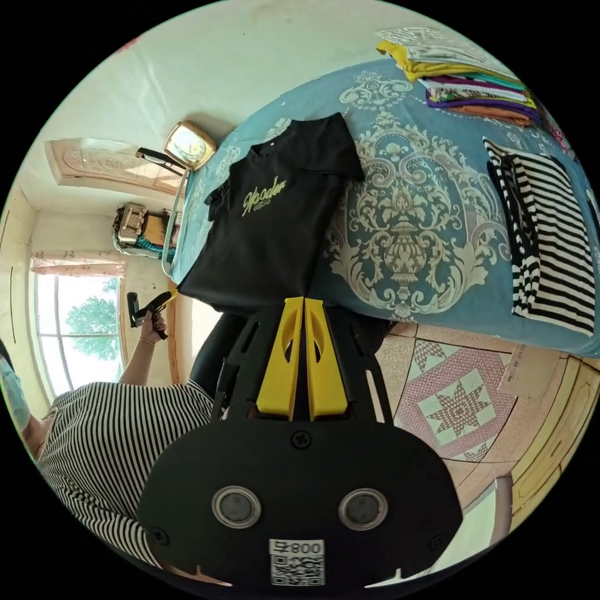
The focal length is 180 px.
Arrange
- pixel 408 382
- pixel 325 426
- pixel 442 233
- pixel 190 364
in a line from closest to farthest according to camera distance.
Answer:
1. pixel 325 426
2. pixel 442 233
3. pixel 408 382
4. pixel 190 364

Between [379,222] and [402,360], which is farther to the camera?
[402,360]

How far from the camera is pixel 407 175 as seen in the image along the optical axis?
0.795 ft

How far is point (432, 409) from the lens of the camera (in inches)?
22.99

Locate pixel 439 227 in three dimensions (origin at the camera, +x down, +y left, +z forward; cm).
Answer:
(-12.7, -22.6, 21.8)

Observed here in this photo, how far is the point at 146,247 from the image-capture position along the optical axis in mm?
1932

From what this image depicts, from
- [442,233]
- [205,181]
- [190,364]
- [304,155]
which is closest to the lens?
[442,233]

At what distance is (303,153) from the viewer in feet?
1.290

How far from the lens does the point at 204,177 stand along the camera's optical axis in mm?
896

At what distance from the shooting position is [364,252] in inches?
11.73

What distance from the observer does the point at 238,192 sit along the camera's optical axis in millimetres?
585

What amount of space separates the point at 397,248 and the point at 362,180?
17.2 cm

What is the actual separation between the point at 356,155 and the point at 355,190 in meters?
0.099

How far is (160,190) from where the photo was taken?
1495 millimetres

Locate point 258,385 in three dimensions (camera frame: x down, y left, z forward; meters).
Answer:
(0.032, 0.017, 0.065)

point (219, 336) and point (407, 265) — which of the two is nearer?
point (407, 265)

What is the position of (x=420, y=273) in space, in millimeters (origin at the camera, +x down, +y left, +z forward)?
(-51, -191, 239)

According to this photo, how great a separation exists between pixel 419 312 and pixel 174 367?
4352mm

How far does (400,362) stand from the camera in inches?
27.65

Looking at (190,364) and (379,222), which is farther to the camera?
(190,364)

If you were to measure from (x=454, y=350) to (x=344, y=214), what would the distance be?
2.326 ft

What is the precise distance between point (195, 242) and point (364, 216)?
94.7cm

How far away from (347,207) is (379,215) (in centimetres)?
7.0
